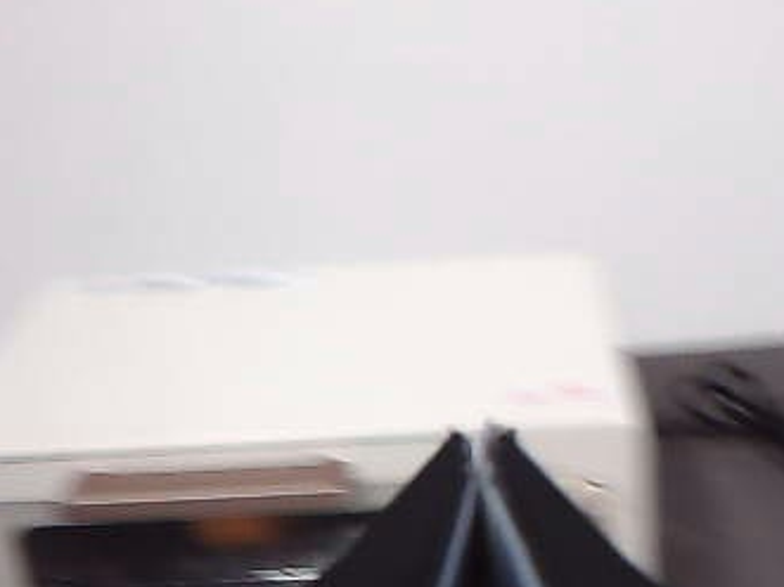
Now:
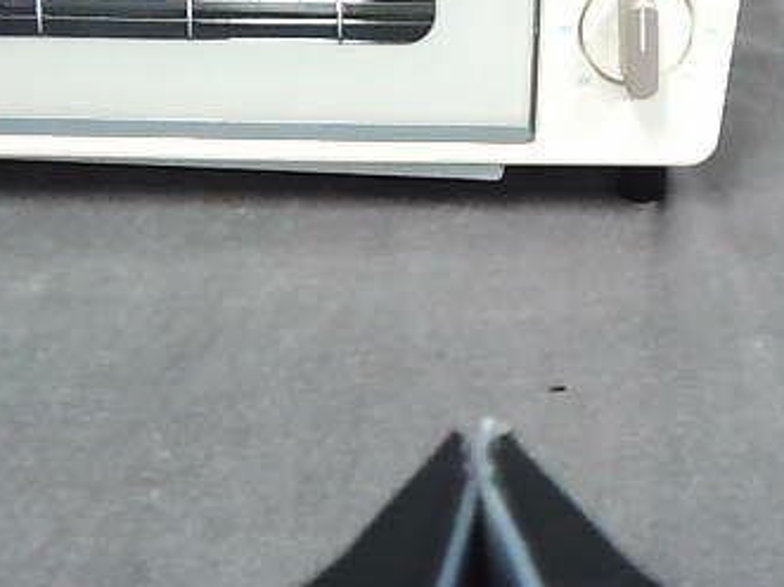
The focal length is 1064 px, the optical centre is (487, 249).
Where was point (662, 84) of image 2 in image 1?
out of view
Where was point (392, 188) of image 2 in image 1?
out of view
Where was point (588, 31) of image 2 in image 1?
out of view
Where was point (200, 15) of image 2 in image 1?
out of view
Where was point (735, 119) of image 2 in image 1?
out of view
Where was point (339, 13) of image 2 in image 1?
out of view
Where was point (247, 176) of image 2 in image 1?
out of view
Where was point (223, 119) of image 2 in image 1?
out of view
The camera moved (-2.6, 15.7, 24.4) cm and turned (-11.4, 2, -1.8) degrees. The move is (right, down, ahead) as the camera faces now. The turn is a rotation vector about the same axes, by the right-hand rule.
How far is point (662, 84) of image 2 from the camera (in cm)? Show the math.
Same point in image 1: out of view, so can't triangulate
Depth by eye ≈ 36.0 cm
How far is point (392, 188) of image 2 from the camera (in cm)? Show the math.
Same point in image 1: out of view, so can't triangulate
Depth by eye ≈ 41.1 cm
